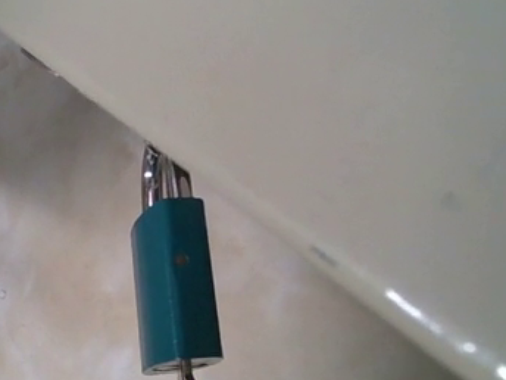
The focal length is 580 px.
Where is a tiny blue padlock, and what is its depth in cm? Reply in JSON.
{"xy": [177, 308], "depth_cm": 8.3}
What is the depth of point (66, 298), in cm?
18.9
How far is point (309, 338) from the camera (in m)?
0.130
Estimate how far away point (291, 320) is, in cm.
13.4
